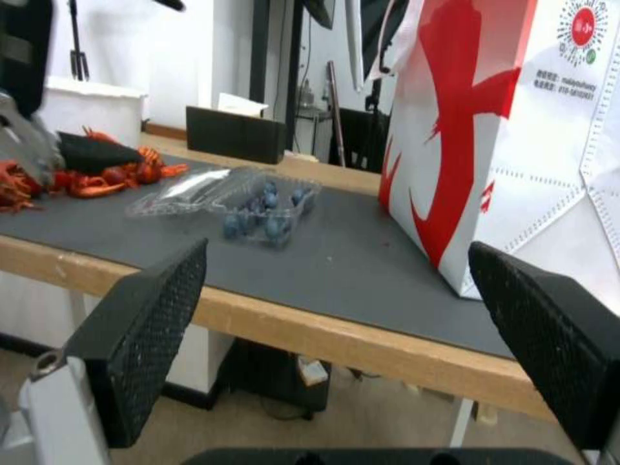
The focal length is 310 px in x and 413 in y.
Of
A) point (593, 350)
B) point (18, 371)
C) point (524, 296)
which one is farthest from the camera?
point (18, 371)

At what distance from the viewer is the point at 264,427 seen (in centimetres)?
115.7

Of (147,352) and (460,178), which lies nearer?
(147,352)

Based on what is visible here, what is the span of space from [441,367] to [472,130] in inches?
6.71

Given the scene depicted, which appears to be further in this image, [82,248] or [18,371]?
[18,371]

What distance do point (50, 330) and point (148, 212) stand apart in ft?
4.28

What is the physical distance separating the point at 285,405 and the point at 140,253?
3.583 feet

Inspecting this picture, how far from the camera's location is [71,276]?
0.878 ft

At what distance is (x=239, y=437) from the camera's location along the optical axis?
1.11 metres

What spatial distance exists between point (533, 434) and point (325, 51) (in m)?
2.33

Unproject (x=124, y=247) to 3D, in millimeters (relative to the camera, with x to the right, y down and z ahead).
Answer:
(-175, 9, 295)

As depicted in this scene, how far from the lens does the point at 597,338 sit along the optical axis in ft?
0.23

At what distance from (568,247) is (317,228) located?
0.27 metres

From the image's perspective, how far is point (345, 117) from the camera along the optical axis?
2636 mm

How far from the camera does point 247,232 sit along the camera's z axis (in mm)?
361

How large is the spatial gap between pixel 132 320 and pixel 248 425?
121.3 cm

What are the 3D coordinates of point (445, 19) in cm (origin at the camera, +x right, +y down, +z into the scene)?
(14.2, -17.1, 32.7)

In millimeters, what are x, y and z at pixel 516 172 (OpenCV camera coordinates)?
(181, -42, 274)

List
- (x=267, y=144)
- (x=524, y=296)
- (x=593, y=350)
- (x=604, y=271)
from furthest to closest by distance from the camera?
(x=267, y=144) → (x=604, y=271) → (x=524, y=296) → (x=593, y=350)

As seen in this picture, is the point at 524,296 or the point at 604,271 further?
the point at 604,271

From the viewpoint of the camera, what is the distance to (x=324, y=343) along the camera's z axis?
0.24 metres

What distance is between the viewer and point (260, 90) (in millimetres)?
1012

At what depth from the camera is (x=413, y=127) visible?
1.294ft
